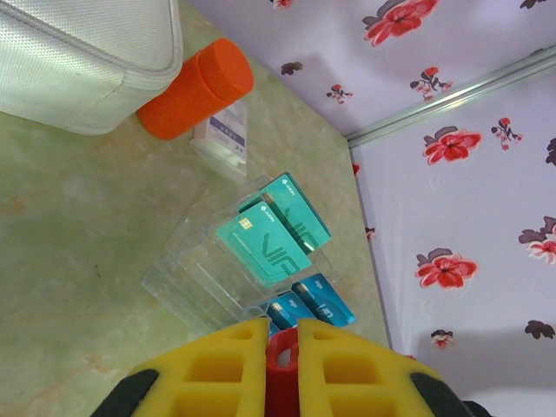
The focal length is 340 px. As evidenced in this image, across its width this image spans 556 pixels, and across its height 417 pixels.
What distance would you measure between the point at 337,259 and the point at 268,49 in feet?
1.266

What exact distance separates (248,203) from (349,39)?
0.430 m

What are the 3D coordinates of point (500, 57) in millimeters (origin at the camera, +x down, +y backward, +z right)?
(-301, -676, 446)

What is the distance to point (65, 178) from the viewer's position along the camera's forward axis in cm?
25.8

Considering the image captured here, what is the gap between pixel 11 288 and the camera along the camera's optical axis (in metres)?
0.211

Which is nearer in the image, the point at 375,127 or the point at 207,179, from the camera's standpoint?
the point at 207,179

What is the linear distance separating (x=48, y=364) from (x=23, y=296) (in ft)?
0.151

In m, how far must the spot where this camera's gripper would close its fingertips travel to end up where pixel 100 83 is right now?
0.201

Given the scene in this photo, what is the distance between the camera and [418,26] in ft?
1.897

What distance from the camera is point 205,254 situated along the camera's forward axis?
0.976ft

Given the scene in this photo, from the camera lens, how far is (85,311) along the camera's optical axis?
243 millimetres

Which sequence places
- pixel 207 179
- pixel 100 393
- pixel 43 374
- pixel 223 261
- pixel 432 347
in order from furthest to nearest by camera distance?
pixel 432 347 → pixel 207 179 → pixel 223 261 → pixel 100 393 → pixel 43 374

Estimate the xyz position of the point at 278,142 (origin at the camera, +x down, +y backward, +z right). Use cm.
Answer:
(-10.6, -55.6, 0.1)

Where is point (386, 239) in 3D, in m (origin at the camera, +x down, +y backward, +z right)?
(0.073, -0.801, 0.254)

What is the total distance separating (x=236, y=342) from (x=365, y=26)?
24.13 inches

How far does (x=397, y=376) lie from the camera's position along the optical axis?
60 millimetres

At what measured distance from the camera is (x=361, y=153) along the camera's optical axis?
0.883m

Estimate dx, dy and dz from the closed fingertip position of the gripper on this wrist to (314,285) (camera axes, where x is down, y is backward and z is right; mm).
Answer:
(49, -251, 36)

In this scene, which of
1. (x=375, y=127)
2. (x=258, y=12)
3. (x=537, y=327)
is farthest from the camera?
(x=375, y=127)

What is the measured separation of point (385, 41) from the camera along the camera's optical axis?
601 millimetres

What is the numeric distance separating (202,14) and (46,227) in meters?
0.401

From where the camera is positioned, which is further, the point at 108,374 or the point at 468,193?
the point at 468,193

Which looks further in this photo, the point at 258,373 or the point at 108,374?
the point at 108,374

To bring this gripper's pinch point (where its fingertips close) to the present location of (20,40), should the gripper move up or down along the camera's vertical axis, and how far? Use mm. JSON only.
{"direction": "up", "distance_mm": 118}

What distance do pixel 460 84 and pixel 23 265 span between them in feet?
2.715

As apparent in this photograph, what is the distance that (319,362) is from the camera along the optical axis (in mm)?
68

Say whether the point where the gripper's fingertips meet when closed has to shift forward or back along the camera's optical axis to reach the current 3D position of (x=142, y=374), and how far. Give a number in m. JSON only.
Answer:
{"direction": "back", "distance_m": 0.034}
